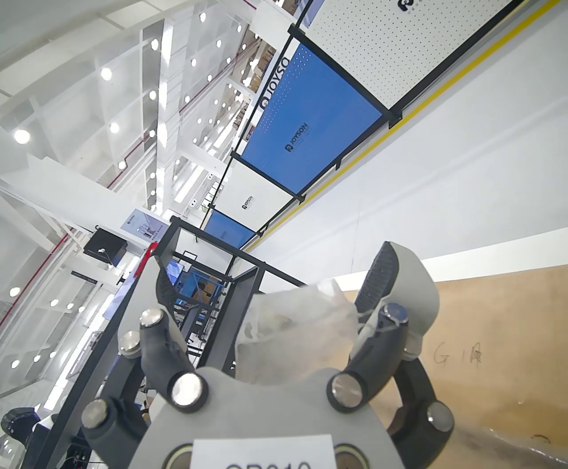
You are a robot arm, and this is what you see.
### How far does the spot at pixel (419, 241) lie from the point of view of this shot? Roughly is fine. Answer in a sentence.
The z-distance from the camera to the spot at pixel (419, 241) is 114 cm.

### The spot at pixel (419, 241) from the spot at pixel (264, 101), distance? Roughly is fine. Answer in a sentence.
A straight line from the spot at pixel (419, 241) to the spot at pixel (264, 101) would be 192 cm long.

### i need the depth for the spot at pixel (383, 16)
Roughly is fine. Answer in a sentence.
In this image, the depth of the spot at pixel (383, 16) is roughly 145 cm.

